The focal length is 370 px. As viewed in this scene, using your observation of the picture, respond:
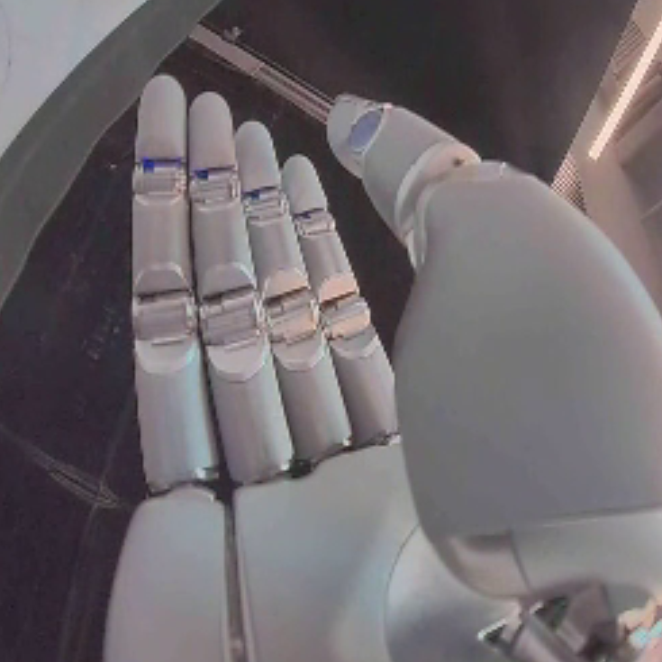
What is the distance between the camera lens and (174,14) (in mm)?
288

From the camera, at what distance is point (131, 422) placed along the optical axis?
682 millimetres

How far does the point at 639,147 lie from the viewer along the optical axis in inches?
74.50

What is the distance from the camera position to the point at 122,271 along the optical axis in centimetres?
69.9

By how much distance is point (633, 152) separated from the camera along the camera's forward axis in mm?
1944
